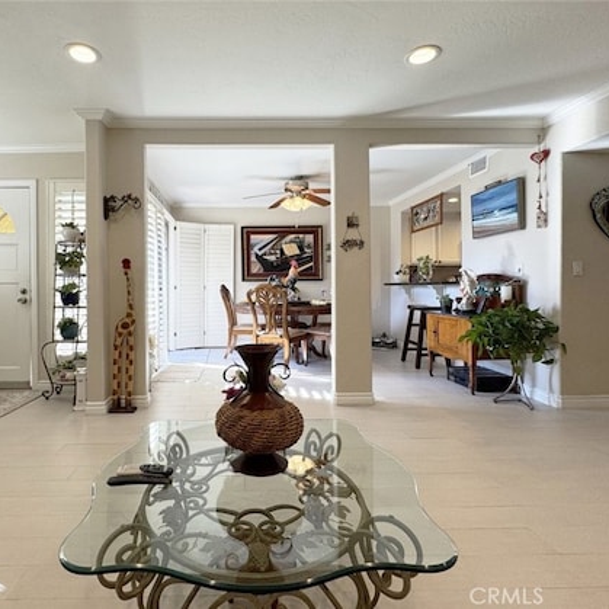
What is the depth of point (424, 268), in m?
5.578
